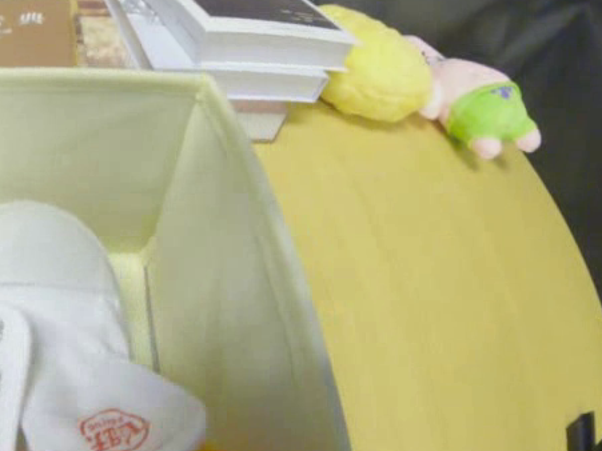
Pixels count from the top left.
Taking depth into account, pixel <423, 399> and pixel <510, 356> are 0.139m apart.
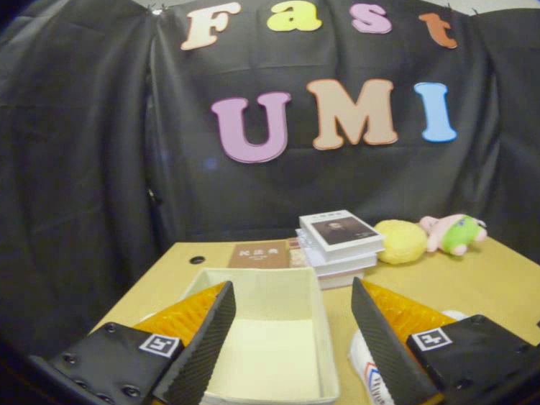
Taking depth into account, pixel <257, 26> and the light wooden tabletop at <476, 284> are 1.351m apart.
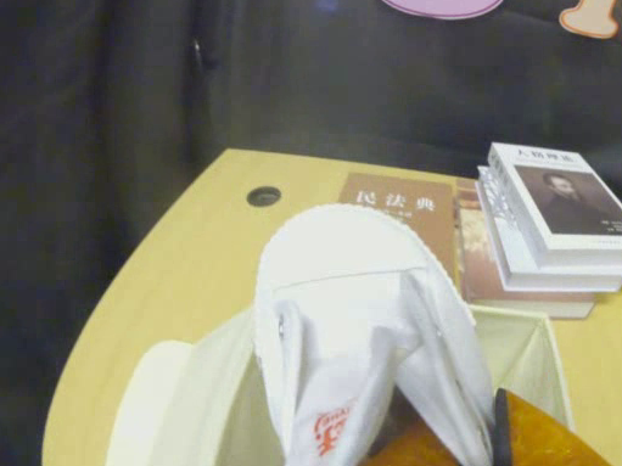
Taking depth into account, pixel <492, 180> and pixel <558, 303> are 0.259m apart.
